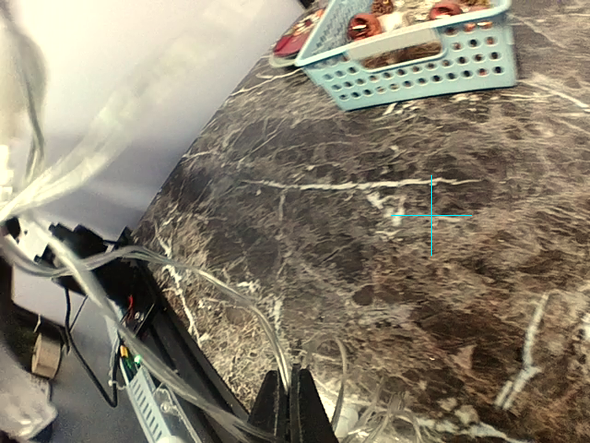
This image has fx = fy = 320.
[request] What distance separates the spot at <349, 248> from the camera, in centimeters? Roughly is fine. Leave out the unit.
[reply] 25
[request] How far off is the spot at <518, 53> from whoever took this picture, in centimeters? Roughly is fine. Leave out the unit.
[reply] 22
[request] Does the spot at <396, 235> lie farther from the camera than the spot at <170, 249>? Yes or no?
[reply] No
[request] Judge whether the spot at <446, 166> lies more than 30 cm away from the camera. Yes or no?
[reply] No
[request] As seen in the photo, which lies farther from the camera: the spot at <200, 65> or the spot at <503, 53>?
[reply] spot at <200, 65>
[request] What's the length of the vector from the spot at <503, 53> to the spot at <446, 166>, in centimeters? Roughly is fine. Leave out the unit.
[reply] 11
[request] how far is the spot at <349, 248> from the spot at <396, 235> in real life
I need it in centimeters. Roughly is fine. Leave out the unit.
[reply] 4
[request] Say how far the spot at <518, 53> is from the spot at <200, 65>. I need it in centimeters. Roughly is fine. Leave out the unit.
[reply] 60
